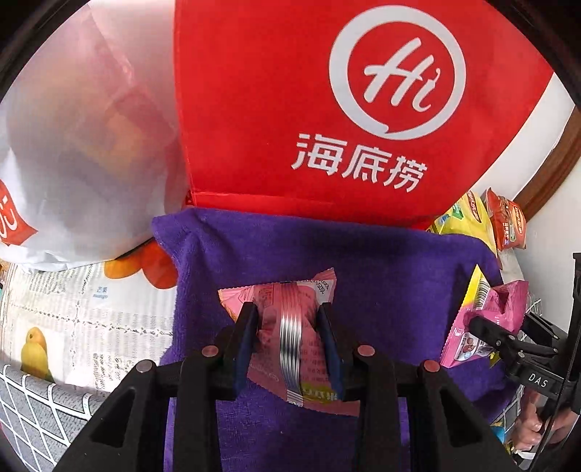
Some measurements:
Along the viewing direction, how far away is the point at (427, 158)?
Options: 73 mm | 121 mm | 44 mm
121 mm
Give me the depth of the point at (391, 328).
Options: 166 mm | 39 mm | 81 mm | 342 mm
166 mm
how far away is the point at (427, 158) from the point at (254, 357)
Options: 296 mm | 163 mm
163 mm
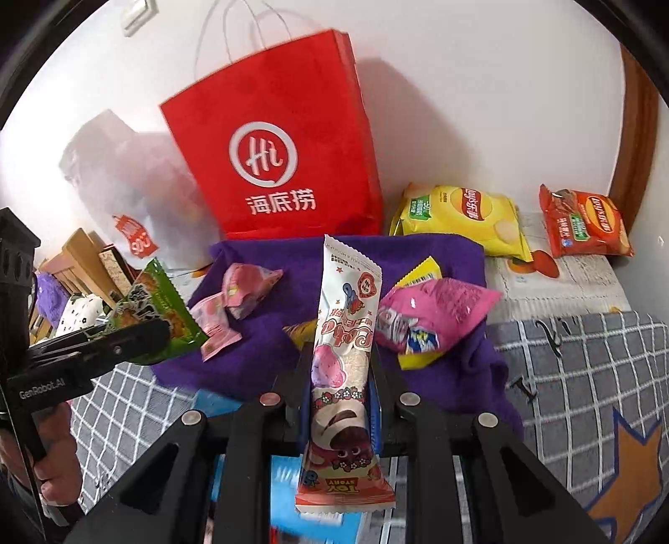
Along the viewing direction, how far away is the point at (123, 352)?
Options: 12 mm | 105 mm | 25 mm | 51 mm
105 mm
Give me the depth of the point at (136, 229).
Options: 176 mm | 989 mm | 313 mm | 556 mm
313 mm
how far away is the point at (341, 265) from the point at (482, 91)
Options: 93 mm | 177 mm | 336 mm | 49 mm
336 mm
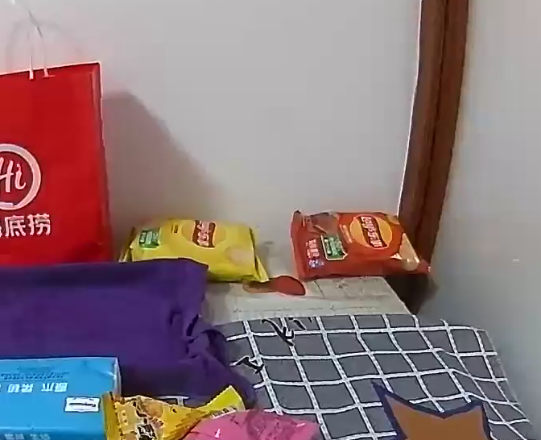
Along the viewing direction, how far away is the point at (435, 200)?
Options: 2103 mm | 1067 mm | 760 mm | 1498 mm
760 mm
Give me the depth of the point at (291, 180).
Options: 1607 mm | 750 mm | 3441 mm
750 mm
how far away is the point at (435, 200) from the point at (122, 114)
Options: 481 mm | 675 mm
481 mm
